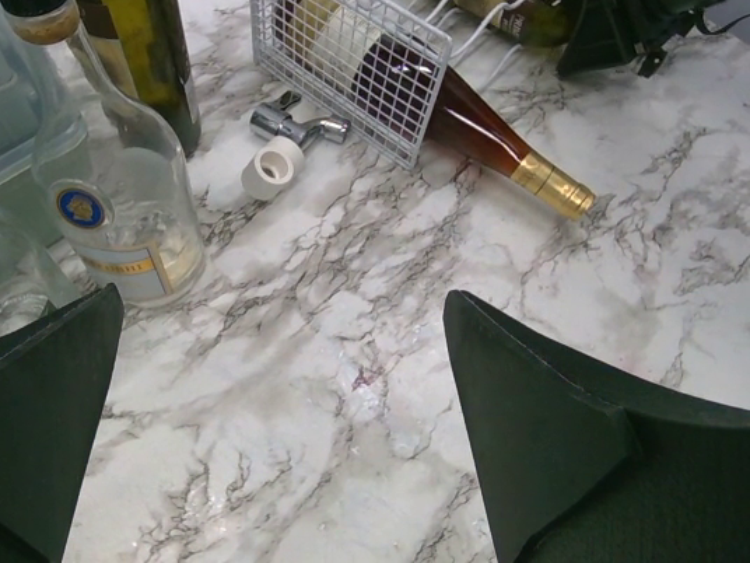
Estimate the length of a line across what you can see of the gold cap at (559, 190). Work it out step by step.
True span ≈ 6.2 cm
Edges: (521, 164), (587, 209)
Apparent span = sqrt((587 - 521)^2 + (209 - 164)^2) = 80 px
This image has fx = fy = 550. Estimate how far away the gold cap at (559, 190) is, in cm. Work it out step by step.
Distance = focal length * true span / apparent span = 550 * 6.2 / 80 = 42.6 cm
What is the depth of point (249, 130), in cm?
51.7
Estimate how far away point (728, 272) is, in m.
0.454
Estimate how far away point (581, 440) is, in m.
0.076
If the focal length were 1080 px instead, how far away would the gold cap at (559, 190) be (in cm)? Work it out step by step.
Distance = focal length * true span / apparent span = 1080 * 6.2 / 80 = 83.7 cm
